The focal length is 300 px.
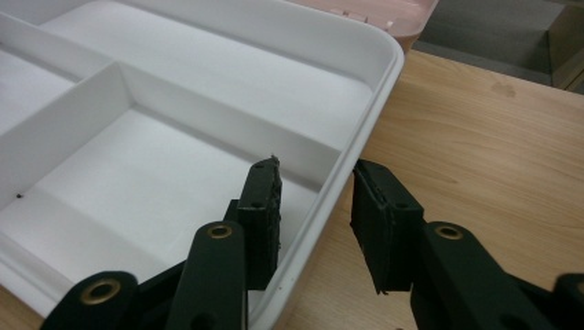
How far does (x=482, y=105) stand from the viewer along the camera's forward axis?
306 millimetres

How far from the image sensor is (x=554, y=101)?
31.3 centimetres

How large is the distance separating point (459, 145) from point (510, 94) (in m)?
0.110

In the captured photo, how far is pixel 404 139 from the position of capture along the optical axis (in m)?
0.274

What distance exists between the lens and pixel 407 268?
0.238ft

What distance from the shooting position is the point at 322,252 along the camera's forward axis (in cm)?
20.8

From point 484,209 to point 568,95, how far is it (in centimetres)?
20.3

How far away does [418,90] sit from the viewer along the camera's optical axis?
1.042 ft

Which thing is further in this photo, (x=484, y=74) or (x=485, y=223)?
(x=484, y=74)

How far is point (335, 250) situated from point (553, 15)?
85.18 inches

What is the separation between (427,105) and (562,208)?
14.0 centimetres

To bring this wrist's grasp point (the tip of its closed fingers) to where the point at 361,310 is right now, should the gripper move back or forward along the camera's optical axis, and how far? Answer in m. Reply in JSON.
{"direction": "forward", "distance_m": 0.074}

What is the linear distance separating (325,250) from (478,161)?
0.161 m

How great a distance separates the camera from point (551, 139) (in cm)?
27.9

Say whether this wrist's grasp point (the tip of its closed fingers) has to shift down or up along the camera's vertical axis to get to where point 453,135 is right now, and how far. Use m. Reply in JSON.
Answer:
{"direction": "up", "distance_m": 0.034}

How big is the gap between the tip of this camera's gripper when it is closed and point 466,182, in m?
0.191

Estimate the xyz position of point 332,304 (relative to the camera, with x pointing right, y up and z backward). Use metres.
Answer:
(0.026, -0.088, -0.188)

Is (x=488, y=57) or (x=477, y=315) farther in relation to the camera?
(x=488, y=57)

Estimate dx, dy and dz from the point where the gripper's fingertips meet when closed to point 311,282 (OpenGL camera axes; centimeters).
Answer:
(0.5, -7.1, -8.4)

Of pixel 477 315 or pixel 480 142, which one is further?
pixel 480 142

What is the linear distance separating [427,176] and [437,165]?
1.6 cm

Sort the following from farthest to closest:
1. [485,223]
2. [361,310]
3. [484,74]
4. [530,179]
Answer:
[484,74]
[530,179]
[485,223]
[361,310]

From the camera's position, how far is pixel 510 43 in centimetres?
145.4

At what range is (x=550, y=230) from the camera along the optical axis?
0.728ft

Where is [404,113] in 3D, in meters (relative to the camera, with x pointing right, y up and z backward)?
(0.111, 0.051, -0.295)

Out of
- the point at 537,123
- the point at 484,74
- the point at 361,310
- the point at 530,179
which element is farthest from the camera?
the point at 484,74

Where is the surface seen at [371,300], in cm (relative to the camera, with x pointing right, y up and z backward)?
(5.1, -8.7, -19.0)
